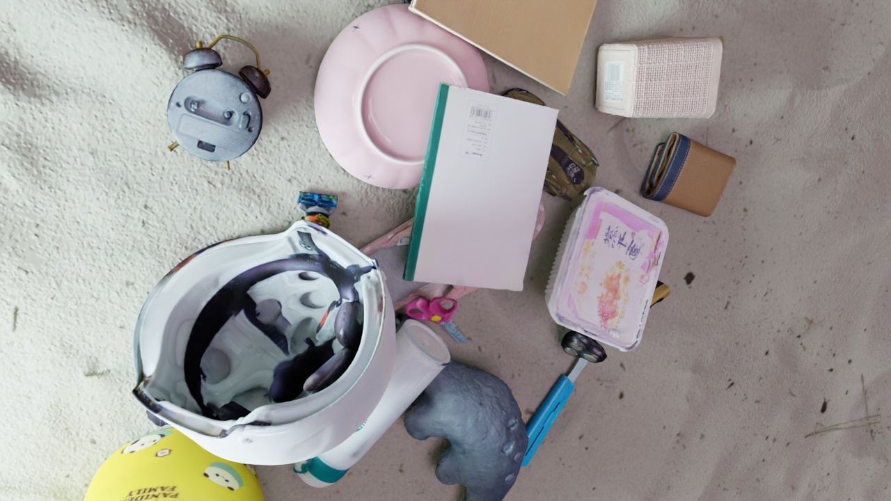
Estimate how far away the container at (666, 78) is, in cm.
73.7
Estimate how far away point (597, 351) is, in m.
0.818
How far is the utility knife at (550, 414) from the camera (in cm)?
87.8
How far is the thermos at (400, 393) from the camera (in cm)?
72.3
